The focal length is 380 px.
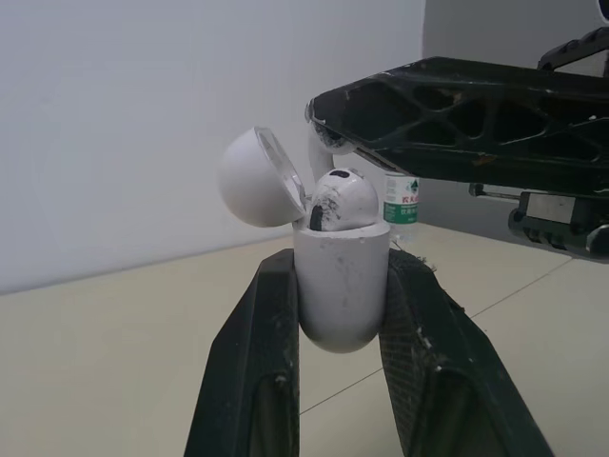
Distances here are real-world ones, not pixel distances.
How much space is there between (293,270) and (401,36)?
90.7 cm

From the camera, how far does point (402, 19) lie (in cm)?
83.4

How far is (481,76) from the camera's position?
7.5 cm

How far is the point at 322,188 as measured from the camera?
0.078 m

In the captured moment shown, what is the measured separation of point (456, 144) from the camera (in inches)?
3.16

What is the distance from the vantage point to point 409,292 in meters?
0.071

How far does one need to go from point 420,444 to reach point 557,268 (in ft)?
2.078

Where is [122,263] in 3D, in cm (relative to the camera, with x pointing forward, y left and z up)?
(60.5, 29.6, -5.5)

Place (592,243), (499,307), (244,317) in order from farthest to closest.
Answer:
(499,307) > (592,243) > (244,317)

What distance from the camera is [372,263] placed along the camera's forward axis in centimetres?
7.5

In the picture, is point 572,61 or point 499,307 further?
point 499,307

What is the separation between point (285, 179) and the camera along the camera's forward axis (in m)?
0.076

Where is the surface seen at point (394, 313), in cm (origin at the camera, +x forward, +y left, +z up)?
(7.4, -1.8, -1.7)

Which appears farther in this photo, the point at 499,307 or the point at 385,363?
the point at 499,307

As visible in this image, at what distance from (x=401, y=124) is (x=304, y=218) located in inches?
1.15

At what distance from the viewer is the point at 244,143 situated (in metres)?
0.075
